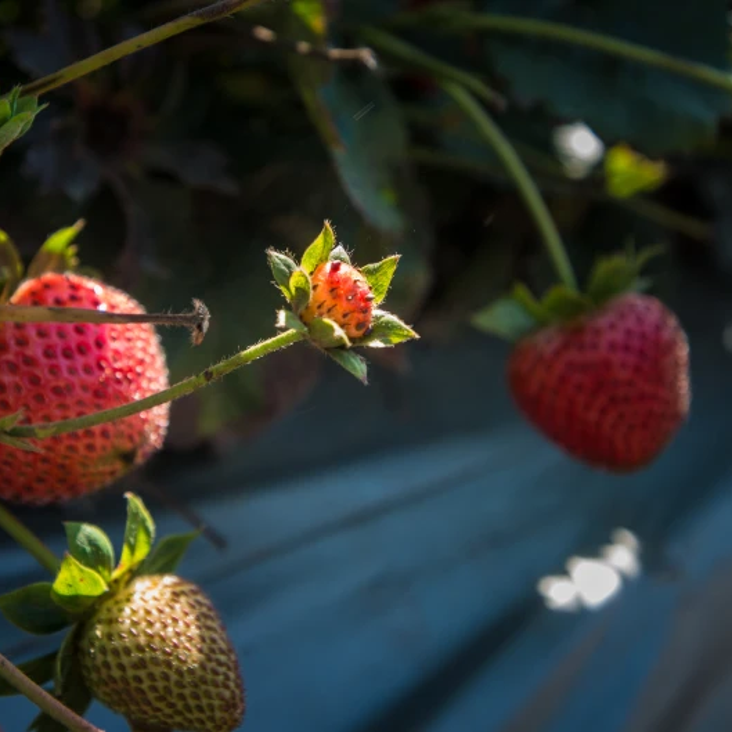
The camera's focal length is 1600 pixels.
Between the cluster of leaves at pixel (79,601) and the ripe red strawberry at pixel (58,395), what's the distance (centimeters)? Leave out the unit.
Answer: 3.2
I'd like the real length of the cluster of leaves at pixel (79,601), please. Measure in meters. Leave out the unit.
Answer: 0.034
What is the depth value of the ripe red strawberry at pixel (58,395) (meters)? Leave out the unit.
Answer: 0.246
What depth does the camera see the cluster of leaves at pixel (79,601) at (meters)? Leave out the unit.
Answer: 0.236
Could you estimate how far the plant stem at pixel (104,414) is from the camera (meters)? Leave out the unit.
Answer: 0.198
